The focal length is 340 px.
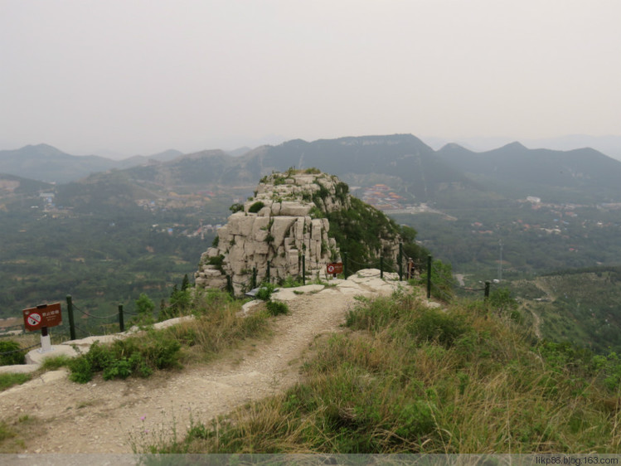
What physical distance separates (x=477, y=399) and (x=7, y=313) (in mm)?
80175

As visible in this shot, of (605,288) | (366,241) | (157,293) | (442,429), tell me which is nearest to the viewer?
(442,429)

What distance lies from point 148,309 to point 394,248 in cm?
2988

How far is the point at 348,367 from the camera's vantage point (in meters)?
5.23

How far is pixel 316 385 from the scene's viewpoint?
15.6 ft

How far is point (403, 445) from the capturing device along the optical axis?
355cm

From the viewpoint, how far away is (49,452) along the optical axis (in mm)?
3819

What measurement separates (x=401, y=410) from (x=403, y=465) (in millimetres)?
680

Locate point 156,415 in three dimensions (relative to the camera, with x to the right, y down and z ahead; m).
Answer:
(-2.06, 2.43, 4.59)

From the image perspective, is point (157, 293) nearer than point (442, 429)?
No

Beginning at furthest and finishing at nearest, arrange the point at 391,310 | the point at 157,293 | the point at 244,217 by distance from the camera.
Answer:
the point at 157,293, the point at 244,217, the point at 391,310

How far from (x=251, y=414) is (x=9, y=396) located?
369cm

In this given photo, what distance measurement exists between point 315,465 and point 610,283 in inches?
2608

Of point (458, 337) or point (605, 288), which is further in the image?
point (605, 288)

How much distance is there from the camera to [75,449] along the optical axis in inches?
153

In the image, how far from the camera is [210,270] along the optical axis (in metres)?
23.1

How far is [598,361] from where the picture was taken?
18.4 ft

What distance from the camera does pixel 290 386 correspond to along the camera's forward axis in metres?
5.14

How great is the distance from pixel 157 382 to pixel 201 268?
19.0m

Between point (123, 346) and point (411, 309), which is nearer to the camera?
point (123, 346)

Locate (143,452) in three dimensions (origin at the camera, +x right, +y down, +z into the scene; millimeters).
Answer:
(-1758, 2316, 3630)

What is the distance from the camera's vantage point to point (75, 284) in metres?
77.3

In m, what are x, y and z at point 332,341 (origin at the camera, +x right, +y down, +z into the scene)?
(0.41, 1.96, 6.21)
